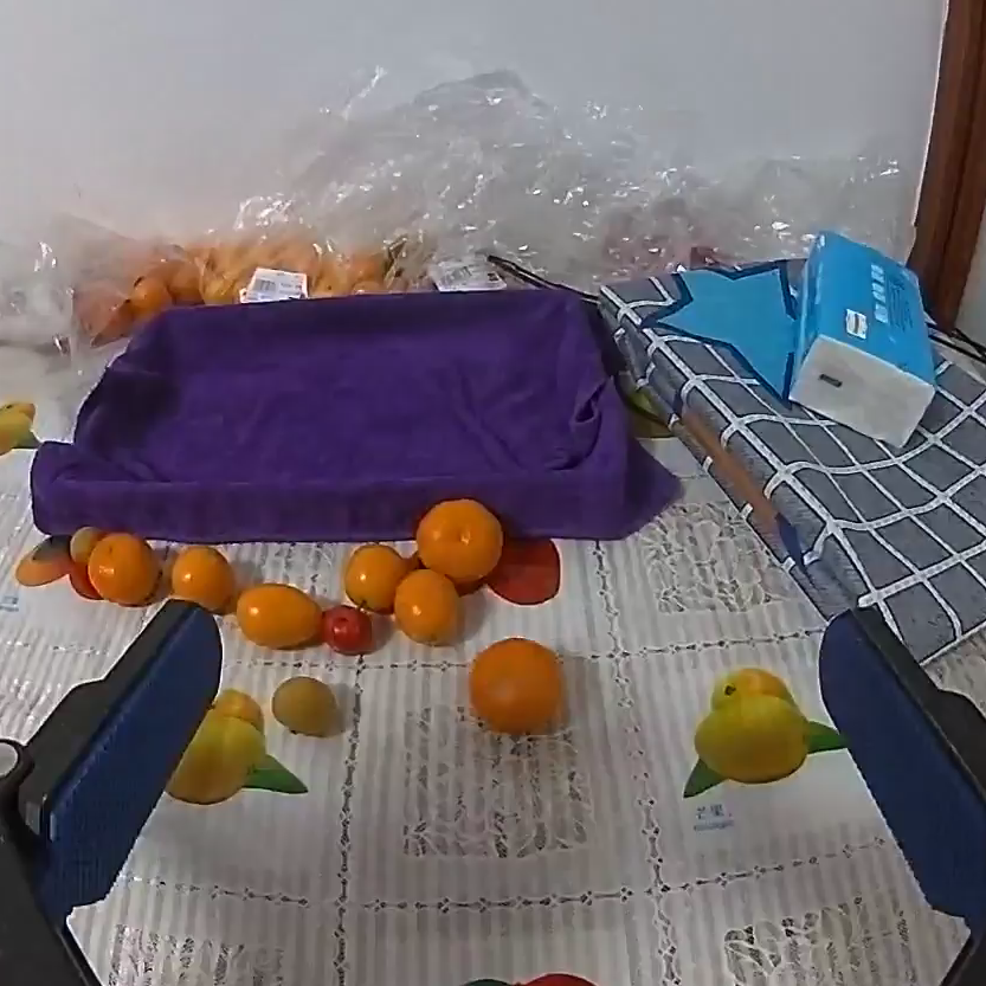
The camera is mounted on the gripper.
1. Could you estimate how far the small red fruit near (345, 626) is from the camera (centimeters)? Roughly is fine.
That's 33 centimeters.
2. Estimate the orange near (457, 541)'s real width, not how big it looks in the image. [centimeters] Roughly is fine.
roughly 4 centimeters
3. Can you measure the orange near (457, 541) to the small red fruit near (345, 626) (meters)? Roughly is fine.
My estimate is 0.07 meters.
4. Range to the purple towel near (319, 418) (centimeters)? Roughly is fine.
The purple towel near (319, 418) sits about 48 centimeters away.
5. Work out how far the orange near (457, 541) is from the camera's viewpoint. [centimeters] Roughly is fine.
It's roughly 35 centimeters from the lens.
